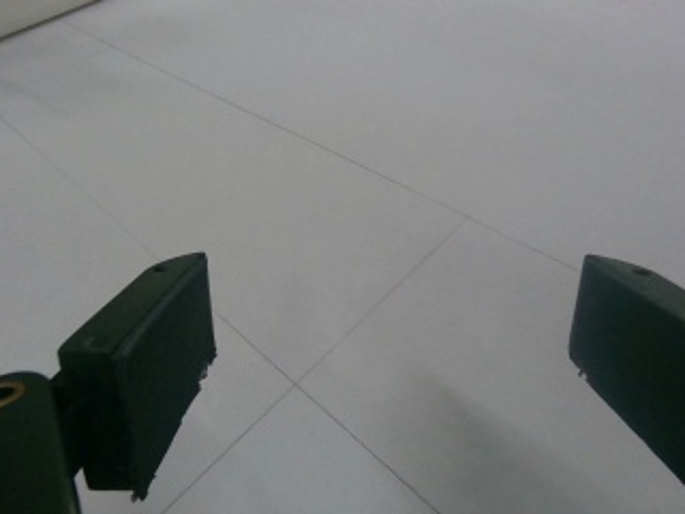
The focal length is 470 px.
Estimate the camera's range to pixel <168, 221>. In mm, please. 203 millimetres
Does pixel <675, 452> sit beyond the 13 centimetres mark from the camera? No
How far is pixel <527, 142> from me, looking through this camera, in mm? 209 millimetres
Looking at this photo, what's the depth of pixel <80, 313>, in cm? 17 centimetres
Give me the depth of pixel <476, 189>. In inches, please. 8 inches
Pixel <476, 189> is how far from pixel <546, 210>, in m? 0.03 metres
